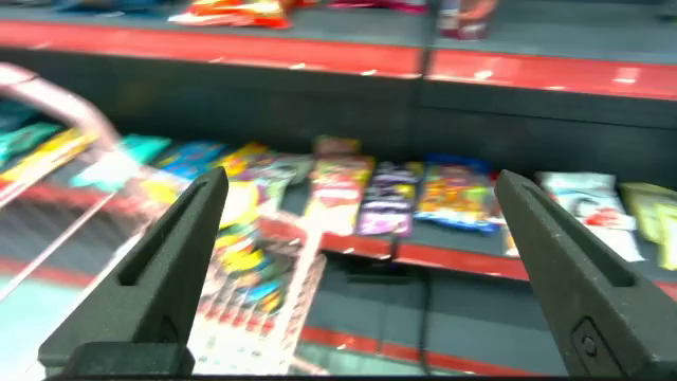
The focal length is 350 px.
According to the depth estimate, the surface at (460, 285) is 1128 mm from the camera.
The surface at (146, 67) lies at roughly 908 mm from the camera.
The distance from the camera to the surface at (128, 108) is 1020 mm.
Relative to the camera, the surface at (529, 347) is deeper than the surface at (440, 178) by 158 mm.
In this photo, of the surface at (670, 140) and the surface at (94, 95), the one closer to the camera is the surface at (670, 140).
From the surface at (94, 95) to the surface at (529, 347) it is 1505 mm.
